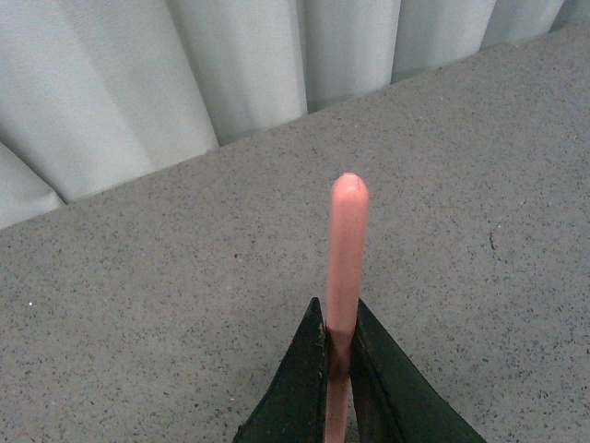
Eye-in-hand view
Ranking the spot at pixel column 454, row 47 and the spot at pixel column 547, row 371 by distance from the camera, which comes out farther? Probably the spot at pixel column 454, row 47.
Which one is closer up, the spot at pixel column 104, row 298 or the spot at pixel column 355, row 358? That's the spot at pixel column 355, row 358.
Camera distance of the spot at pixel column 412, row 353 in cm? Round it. Roughly 26 centimeters.
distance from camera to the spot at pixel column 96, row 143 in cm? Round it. Approximately 34 centimeters.
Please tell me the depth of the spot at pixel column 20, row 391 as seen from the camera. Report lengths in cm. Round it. Looks like 27 centimeters.
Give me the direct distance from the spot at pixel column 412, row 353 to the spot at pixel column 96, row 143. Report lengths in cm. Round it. Around 33 centimeters.
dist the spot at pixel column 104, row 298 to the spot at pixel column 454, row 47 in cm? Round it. About 47 centimeters, straight-line.
